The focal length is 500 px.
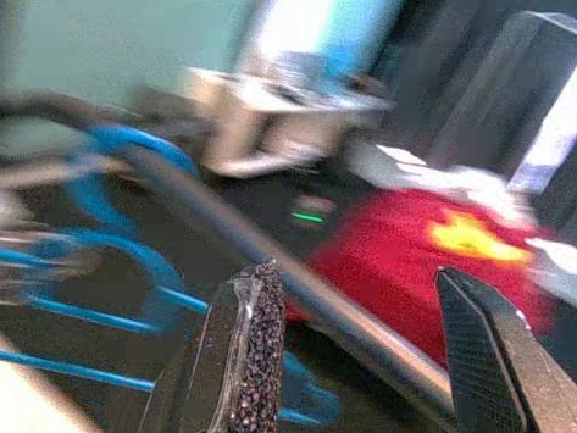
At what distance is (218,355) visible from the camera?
0.077m

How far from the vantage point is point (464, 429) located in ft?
0.270

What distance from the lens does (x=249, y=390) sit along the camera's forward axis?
7.3cm

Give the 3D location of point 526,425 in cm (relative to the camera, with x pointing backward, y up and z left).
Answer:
(-6.7, -2.9, -3.3)

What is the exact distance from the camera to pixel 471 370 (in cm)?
8.4

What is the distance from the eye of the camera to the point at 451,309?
98 mm

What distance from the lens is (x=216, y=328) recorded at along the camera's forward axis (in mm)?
83

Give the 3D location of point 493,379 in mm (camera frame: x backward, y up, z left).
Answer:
(-76, -26, -32)

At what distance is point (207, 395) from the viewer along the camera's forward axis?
0.071 m

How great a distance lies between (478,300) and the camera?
0.298ft

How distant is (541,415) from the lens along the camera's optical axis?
0.067m

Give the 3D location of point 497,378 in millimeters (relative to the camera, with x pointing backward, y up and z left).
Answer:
(-75, -25, -32)
